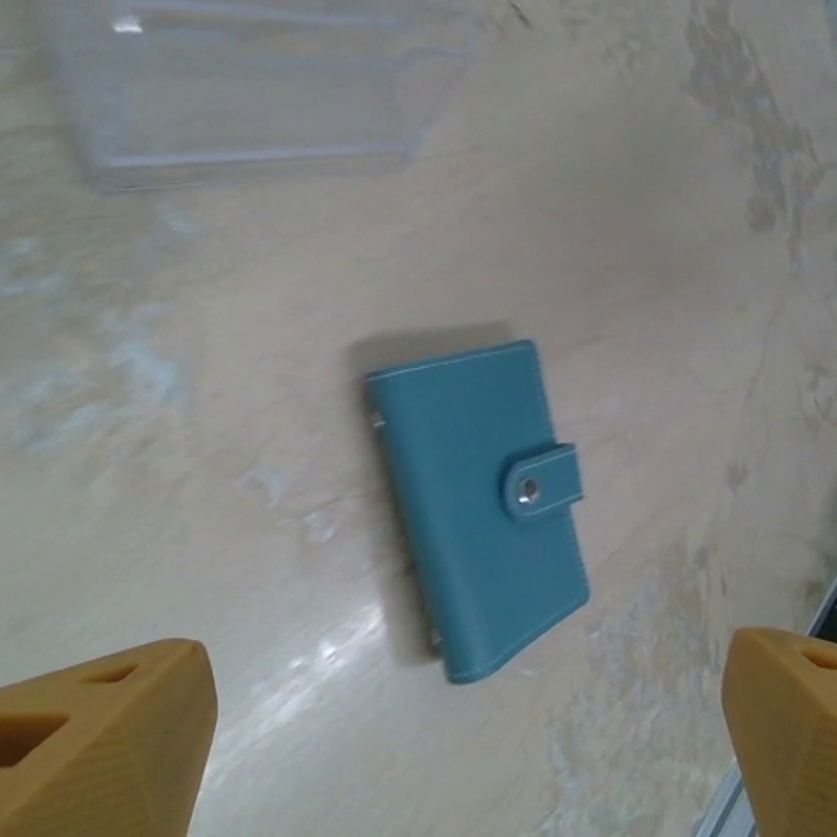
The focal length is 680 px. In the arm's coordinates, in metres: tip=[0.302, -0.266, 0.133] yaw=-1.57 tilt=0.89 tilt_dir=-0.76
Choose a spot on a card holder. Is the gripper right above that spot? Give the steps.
Card holder: pixel (480, 506)
Spot straight below the gripper: (182, 586)
Error right in the picture ≈ 0.090 m
Error up in the picture ≈ 0.022 m
Picture right, in the arm's axes = (cos(yaw), sin(yaw)) = (cos(-1.57), sin(-1.57)) = (0.001, -1.000)
Picture up, in the arm's axes = (-sin(yaw), cos(yaw)) = (1.000, 0.001)
Move = error right · picture right + error up · picture up = 0.090 · (0.001, -1.000) + 0.022 · (1.000, 0.001) = (0.022, -0.090) m
Goal = tip + move = (0.302, -0.266) + (0.022, -0.090) = (0.324, -0.356) m
Distance to move = √(0.022² + (-0.090)²) = 0.093 m
Lined up (within 0.02 m)? 0.093 ≥ 0.02, so no
